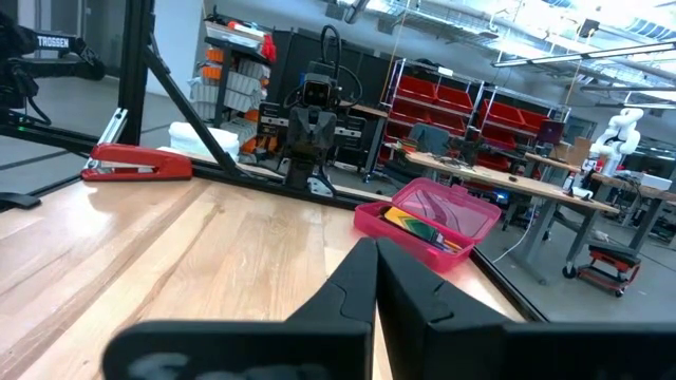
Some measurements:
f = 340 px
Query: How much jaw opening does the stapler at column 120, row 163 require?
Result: Approx. 2.4 inches.
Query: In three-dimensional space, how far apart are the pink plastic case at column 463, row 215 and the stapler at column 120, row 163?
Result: Approx. 27.3 inches.
